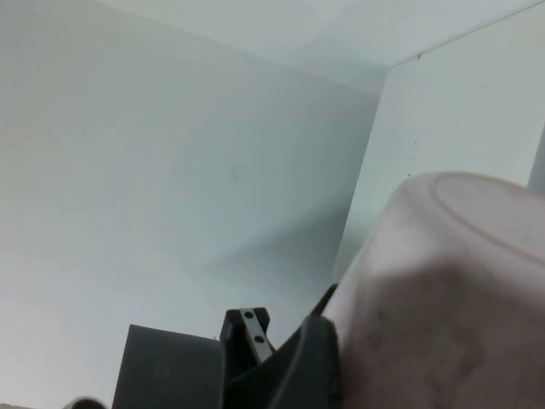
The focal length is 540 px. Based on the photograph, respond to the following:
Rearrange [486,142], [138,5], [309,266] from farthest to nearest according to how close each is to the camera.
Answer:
[309,266] > [138,5] > [486,142]

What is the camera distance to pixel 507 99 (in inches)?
31.04

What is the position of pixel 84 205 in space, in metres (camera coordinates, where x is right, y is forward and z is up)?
(-0.372, 1.081, -0.002)

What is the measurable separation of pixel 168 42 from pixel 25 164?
36.8 centimetres

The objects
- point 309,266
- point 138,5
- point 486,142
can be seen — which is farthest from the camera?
point 309,266

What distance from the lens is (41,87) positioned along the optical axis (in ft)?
3.41

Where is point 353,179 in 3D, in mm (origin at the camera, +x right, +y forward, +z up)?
(193, 1290, 60)

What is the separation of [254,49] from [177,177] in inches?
12.82

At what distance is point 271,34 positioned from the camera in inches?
42.89

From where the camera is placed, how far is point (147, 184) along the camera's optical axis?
1.12 m

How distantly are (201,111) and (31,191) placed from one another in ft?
1.22

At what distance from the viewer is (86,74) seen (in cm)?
106.1

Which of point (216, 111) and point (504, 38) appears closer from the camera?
point (504, 38)

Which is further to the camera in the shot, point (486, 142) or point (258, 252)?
point (258, 252)

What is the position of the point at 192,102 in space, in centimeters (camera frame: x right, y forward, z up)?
(-16.8, 113.5, 21.3)

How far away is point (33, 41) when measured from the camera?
1029mm

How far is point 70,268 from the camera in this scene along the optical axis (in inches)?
42.64

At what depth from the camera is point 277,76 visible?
120.3 centimetres

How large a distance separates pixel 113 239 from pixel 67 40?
396 mm

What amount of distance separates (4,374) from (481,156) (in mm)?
960

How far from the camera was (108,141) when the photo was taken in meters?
1.08

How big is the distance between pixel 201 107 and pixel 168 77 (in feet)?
0.29

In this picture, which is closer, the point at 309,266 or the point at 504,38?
the point at 504,38
